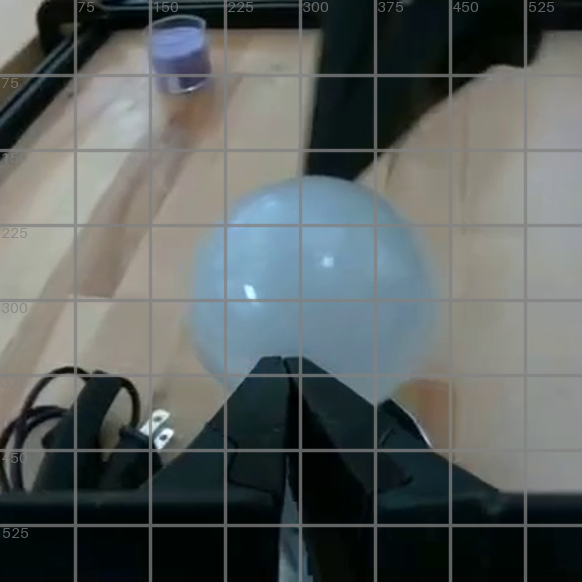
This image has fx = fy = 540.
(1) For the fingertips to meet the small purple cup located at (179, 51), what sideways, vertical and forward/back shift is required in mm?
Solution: left: 57 mm, up: 85 mm, forward: 366 mm
